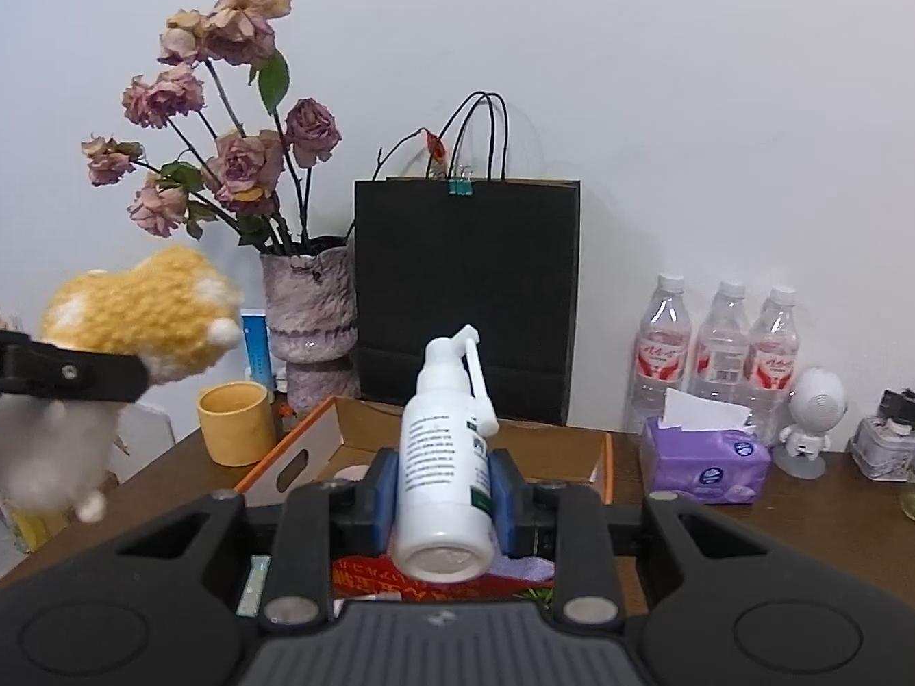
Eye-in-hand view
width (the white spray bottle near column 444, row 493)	0.024 m.
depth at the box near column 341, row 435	0.623 m.
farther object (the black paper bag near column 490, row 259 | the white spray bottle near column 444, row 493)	The black paper bag.
